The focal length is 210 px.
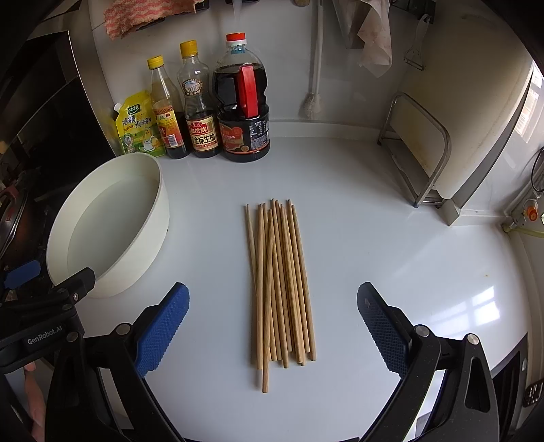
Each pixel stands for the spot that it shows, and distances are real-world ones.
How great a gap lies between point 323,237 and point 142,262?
271 mm

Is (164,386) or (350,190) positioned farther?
(350,190)

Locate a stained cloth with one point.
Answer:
[372,40]

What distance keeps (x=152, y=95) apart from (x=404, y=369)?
0.49 metres

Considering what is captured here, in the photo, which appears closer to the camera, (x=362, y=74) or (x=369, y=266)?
(x=369, y=266)

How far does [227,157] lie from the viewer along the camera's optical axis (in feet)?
1.36

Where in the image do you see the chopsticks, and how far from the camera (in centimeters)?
(279, 285), 26.6 centimeters

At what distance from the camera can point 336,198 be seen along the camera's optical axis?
0.36 meters

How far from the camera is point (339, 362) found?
0.21 m

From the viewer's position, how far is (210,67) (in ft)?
0.93

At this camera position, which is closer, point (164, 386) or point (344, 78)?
point (164, 386)

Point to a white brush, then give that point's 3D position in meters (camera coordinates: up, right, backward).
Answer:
(314,88), at (0.300, 0.086, -0.359)

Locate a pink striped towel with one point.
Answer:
[142,15]

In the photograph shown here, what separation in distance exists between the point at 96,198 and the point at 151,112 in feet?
0.76

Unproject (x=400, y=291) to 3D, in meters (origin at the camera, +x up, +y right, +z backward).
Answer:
(-0.089, 0.190, -0.262)

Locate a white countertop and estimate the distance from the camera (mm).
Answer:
(374, 238), 312 mm

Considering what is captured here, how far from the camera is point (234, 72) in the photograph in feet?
0.86

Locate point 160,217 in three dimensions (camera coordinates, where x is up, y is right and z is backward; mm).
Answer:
(21, -164, -274)

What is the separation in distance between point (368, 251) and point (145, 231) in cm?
32.1

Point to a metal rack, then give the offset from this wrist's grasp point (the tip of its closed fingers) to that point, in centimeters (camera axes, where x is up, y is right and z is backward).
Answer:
(408, 163), offset (19.2, 30.6, -25.7)

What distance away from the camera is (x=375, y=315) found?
0.09 metres

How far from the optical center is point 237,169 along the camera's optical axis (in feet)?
1.32

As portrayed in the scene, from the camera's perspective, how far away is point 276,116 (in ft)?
1.41
